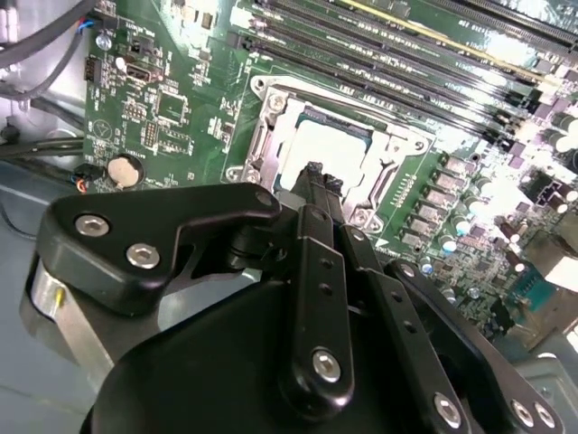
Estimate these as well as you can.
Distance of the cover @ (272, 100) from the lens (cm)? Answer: Approx. 19.1 cm
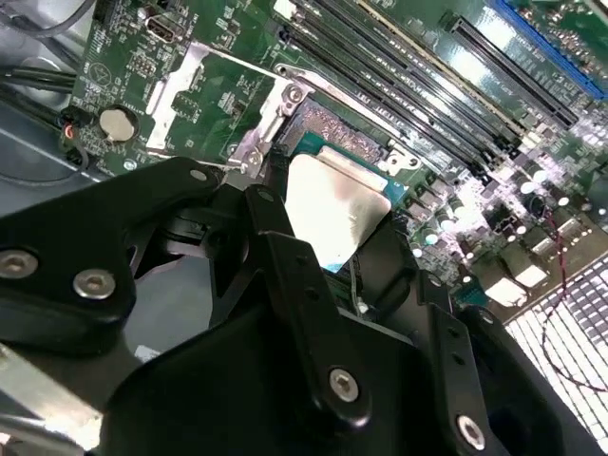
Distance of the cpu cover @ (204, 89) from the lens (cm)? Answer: Approx. 21.2 cm
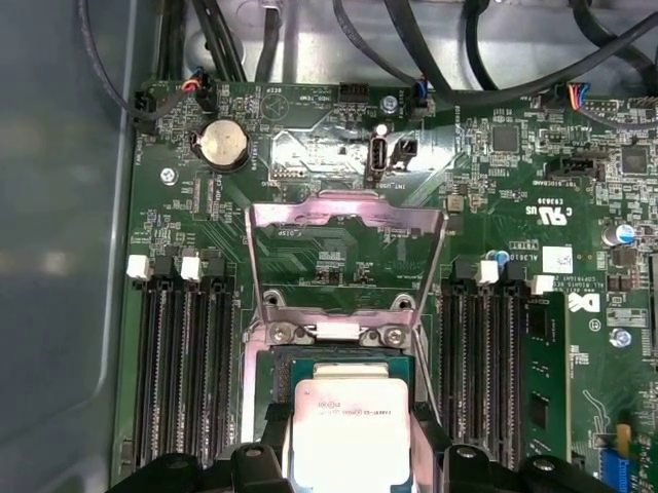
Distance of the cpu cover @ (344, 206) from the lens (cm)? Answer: Approx. 17.5 cm
